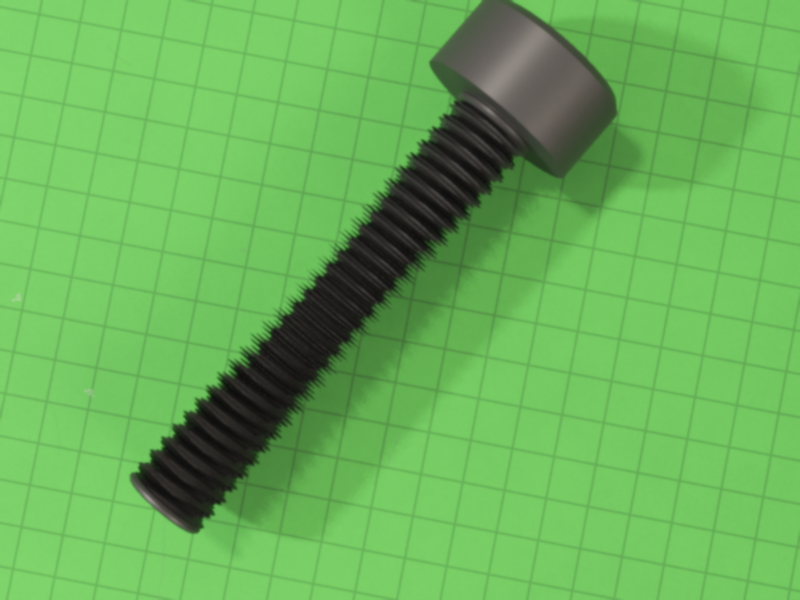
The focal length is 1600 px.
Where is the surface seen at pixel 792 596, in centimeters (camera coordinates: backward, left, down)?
(-35.6, -8.7, 6.6)

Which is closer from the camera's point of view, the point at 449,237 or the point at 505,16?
the point at 505,16

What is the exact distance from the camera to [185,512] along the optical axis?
33.3 centimetres

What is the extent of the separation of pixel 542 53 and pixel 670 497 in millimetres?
105

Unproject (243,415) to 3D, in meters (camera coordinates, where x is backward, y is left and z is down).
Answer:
(-0.331, 0.032, 0.024)

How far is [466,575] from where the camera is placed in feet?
1.170

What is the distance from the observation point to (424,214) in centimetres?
33.5

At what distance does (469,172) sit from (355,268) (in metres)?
0.031

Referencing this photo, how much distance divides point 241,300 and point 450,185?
5.8 centimetres

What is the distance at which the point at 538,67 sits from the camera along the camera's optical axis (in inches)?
12.71

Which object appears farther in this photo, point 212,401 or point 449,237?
point 449,237

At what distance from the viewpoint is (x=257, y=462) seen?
1.112ft

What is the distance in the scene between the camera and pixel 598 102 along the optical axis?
1.080 ft

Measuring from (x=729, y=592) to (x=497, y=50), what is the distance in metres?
0.132

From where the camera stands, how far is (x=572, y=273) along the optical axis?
1.179 feet

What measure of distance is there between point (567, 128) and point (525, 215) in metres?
0.037

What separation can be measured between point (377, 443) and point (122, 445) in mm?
57

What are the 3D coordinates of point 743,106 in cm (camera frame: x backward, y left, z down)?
(-36.1, -7.7, -4.4)

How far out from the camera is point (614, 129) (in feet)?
1.183

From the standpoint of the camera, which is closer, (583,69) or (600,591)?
(583,69)

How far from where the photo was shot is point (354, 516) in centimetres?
35.7
